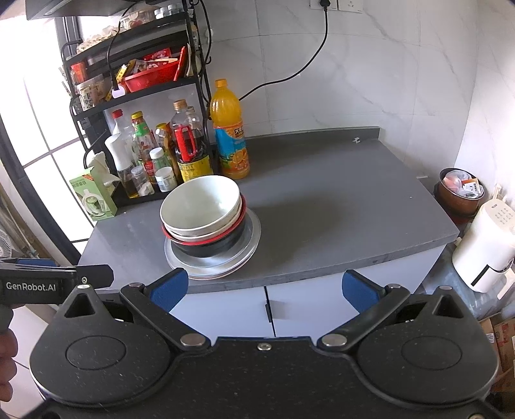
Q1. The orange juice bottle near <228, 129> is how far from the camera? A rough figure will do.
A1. 59 cm

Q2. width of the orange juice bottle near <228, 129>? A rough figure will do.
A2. 8 cm

